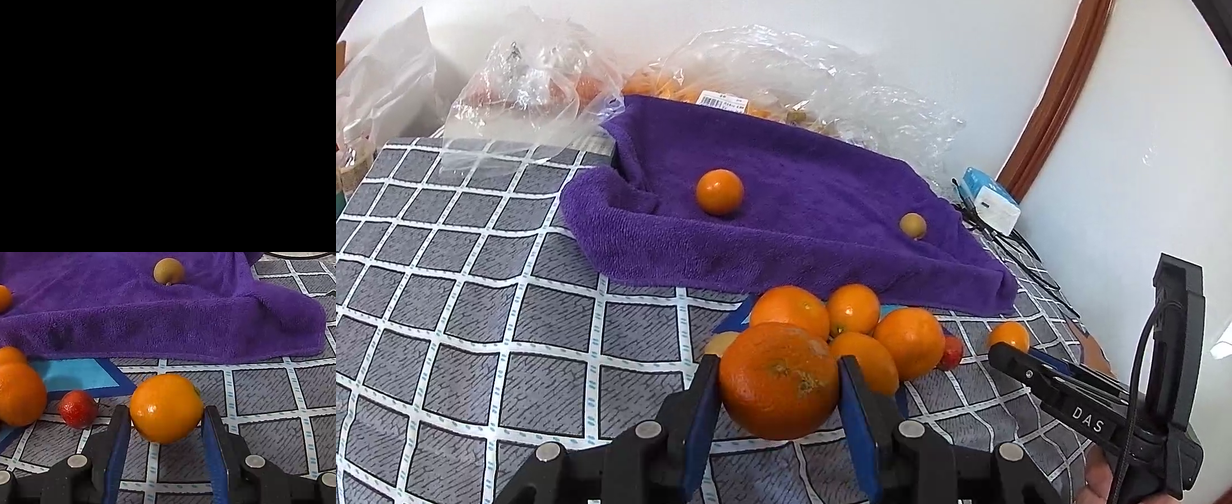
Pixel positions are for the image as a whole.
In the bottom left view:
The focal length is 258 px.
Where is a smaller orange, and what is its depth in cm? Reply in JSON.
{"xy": [166, 408], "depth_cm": 10.5}
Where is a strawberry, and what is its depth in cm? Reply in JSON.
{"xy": [78, 408], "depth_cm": 13.6}
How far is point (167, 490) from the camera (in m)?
0.11
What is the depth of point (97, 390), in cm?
16.3
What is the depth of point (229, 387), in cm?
15.2
